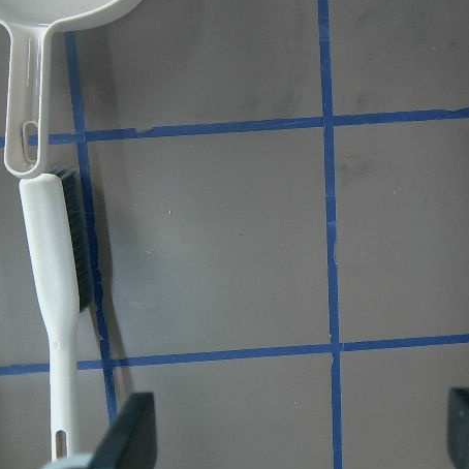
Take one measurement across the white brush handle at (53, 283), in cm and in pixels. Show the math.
Physical size ≈ 25.3 cm
Edges: (41, 175), (74, 452)
Size in pixels = √((74 − 41)² + (452 − 175)²) = 279 px
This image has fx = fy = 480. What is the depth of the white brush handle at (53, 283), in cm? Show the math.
Depth = focal length × physical size / size in pixels = 480 × 25.3 / 279 = 43.5 cm
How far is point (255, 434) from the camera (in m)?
0.530
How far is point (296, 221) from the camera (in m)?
0.490
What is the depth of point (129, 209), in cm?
48.2
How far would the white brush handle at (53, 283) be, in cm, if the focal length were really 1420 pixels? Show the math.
Depth = focal length × physical size / size in pixels = 1420 × 25.3 / 279 = 128.8 cm
